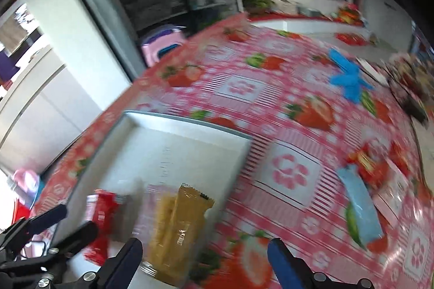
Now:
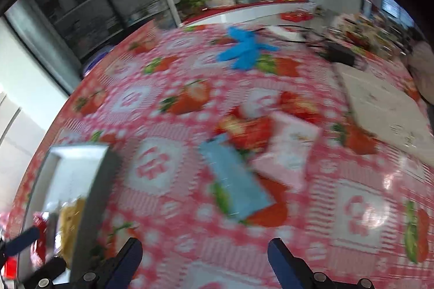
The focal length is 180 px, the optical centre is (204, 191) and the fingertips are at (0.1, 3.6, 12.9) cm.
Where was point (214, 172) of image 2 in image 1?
[346, 199]
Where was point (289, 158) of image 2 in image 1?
[394, 202]
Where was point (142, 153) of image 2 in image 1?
[276, 156]
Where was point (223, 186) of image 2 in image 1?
[354, 212]
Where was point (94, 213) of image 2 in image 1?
[218, 210]
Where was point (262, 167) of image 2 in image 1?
[378, 204]
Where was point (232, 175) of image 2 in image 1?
[364, 206]
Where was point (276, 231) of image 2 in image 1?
[379, 256]
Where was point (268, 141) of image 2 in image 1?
[383, 183]
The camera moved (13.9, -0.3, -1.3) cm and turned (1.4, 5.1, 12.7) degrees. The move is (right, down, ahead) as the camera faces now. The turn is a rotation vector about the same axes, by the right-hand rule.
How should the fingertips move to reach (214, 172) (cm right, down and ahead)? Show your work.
Same point in image 1: (346, 199)
Lens distortion: too large to triangulate
Depth by eye ≈ 17.7 cm
Right of the camera = (x − centre x) × depth / focal length = (214 − 204) × 17.7 / 180 = 1.0 cm
Down from the camera = (y − centre y) × depth / focal length = (172 − 191) × 17.7 / 180 = -1.9 cm
Offset = (right, down, depth) − fingertips = (1.0, -1.9, 17.7) − (0.1, 3.6, 12.9) = (0.9, -5.5, 4.8) cm
Between the fingers? no
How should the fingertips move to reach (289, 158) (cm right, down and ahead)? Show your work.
Same point in image 1: (394, 202)
Lens distortion: too large to triangulate
Depth by eye ≈ 15.7 cm
Right of the camera ≈ 8.2 cm
Down from the camera ≈ -3.1 cm
Offset = (right, down, depth) − fingertips = (8.2, -3.1, 15.7) − (0.1, 3.6, 12.9) = (8.1, -6.7, 2.8) cm
Between the fingers? no
